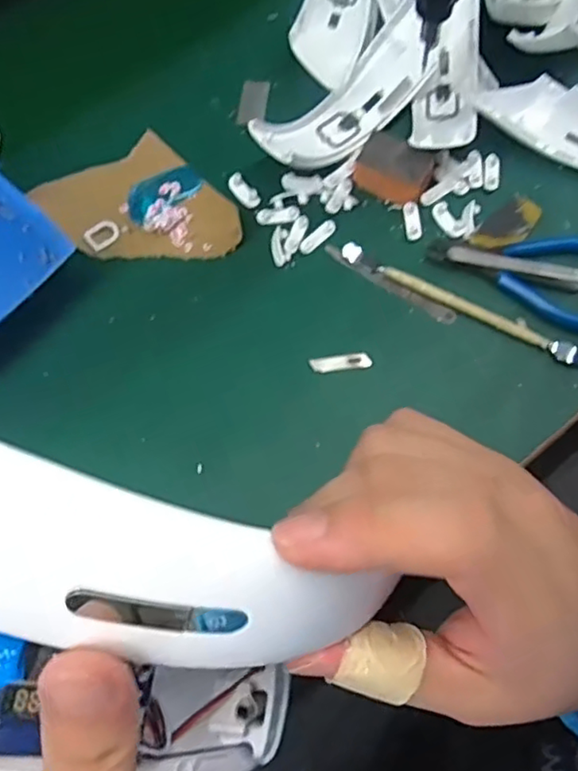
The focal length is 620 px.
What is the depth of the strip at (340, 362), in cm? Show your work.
Edges: (309, 367), (371, 360)
True size ≈ 3.8 cm
Apparent size = sqrt((371 - 309)^2 + (367 - 360)^2) = 62 px
Depth = focal length * true size / apparent size = 620 * 3.8 / 62 = 38.0 cm
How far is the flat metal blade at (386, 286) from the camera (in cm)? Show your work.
Edges: (328, 246), (454, 321)
True size ≈ 9.3 cm
Apparent size = sqrt((454 - 328)^2 + (321 - 246)^2) = 147 px
Depth = focal length * true size / apparent size = 620 * 9.3 / 147 = 39.2 cm
